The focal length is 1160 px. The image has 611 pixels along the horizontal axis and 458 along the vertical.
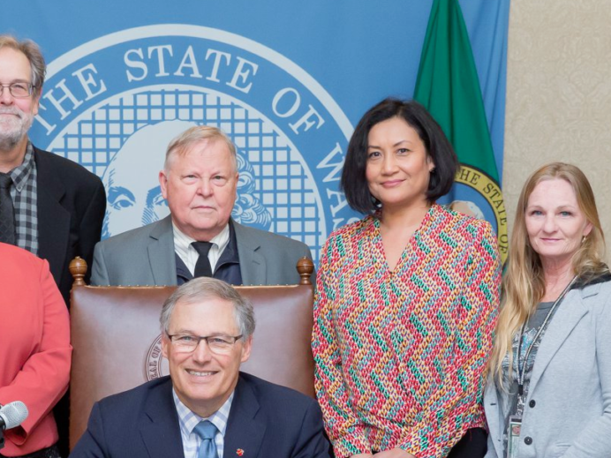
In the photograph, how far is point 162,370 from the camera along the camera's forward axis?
3.00 meters

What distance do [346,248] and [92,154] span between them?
1563 millimetres

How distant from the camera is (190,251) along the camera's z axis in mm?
3110

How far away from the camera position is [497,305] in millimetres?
2920

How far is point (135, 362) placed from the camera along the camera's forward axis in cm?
298

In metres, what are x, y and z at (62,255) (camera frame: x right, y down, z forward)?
(-0.68, 0.07, 3.21)

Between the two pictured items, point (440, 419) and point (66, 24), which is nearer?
point (440, 419)

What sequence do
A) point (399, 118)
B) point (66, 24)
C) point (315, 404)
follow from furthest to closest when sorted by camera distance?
point (66, 24) → point (399, 118) → point (315, 404)

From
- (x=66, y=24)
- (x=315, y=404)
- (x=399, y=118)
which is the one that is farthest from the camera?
(x=66, y=24)

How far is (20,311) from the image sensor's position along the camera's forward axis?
2776mm

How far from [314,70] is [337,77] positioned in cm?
9

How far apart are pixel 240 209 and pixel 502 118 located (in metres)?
1.02

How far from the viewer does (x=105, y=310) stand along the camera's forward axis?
9.81 ft

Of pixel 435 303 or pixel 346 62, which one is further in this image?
pixel 346 62

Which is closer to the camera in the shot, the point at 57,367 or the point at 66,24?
the point at 57,367

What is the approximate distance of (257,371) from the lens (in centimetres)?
299

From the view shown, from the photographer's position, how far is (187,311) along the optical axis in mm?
2424

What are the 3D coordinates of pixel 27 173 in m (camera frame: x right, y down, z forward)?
(-0.78, -0.16, 3.25)

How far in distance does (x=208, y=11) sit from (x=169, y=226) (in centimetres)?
138

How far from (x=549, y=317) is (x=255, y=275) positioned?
81 centimetres

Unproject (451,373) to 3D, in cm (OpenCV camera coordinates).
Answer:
(35, 35, 282)

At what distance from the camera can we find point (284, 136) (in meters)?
4.30

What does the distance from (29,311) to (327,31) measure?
6.28 feet
